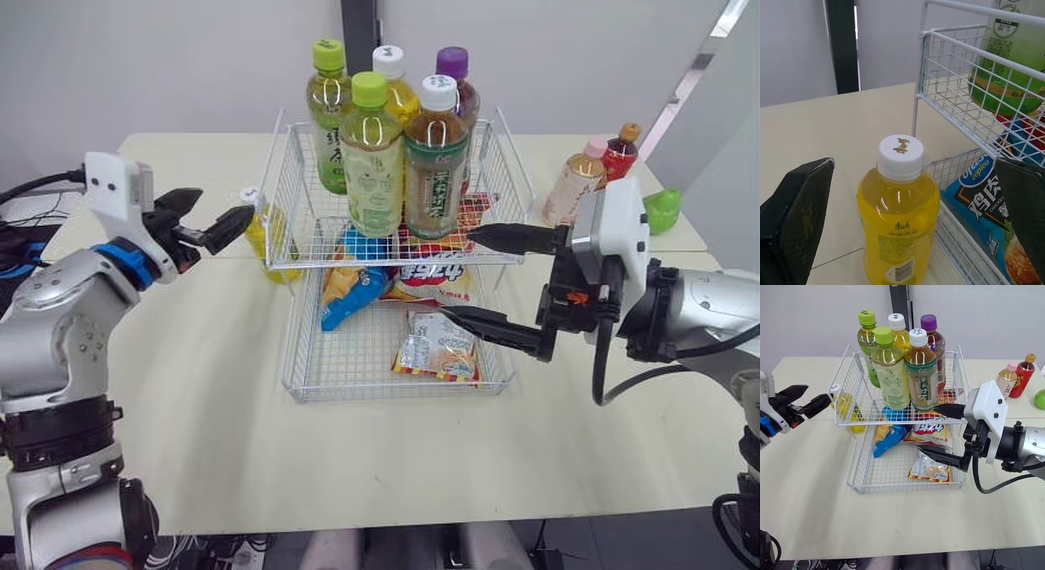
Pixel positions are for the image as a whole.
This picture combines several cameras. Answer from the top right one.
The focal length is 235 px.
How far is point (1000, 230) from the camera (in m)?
0.214
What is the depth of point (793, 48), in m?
0.599
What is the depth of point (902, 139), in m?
0.157
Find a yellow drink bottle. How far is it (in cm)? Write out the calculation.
Position in the image: (897, 219)
Edge pixels: (858, 209), (939, 209)
Size in pixels = 939 - 858 = 81 px
Real size ≈ 5.8 cm
Distance from the camera = focal length · real size / size in pixels = 235 · 5.8 / 81 = 16.8 cm
